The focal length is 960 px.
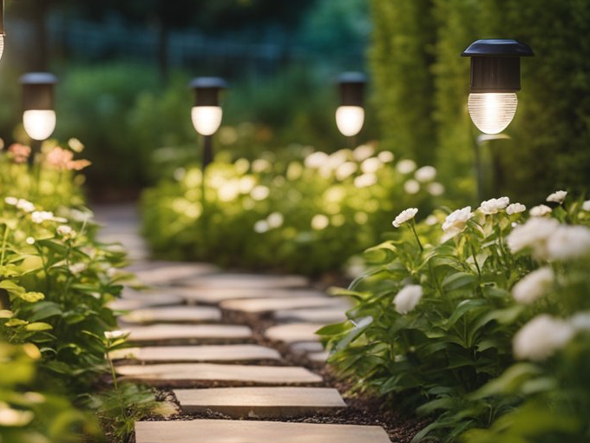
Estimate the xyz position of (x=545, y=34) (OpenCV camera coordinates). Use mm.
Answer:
(1670, -1250, 6474)

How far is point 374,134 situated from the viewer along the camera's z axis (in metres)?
13.6

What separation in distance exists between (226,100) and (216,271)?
790 cm

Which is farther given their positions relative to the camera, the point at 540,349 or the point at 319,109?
the point at 319,109

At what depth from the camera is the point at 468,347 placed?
381cm

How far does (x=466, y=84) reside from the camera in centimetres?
788

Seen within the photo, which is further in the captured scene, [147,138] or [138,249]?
[147,138]

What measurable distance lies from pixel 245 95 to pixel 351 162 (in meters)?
8.85

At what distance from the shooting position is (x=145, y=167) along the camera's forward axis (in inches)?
561

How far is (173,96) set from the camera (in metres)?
14.3

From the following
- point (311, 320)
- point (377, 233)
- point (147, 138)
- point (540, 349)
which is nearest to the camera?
point (540, 349)

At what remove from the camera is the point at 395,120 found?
9.82 m

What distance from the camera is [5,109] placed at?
14.6m

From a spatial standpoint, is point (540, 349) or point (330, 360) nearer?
point (540, 349)

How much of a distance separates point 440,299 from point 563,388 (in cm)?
122

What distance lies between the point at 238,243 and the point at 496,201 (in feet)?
15.2

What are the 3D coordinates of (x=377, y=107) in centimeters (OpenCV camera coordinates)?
(113, -155, 1311)

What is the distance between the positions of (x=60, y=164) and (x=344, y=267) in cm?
283

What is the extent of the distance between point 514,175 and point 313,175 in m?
2.45

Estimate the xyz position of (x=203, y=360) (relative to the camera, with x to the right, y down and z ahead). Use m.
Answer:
(-0.47, 0.71, 4.89)

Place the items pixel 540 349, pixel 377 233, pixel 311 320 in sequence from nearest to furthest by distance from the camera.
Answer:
pixel 540 349, pixel 311 320, pixel 377 233

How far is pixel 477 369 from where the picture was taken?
3771 millimetres

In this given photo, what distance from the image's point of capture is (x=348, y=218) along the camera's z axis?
25.6 feet
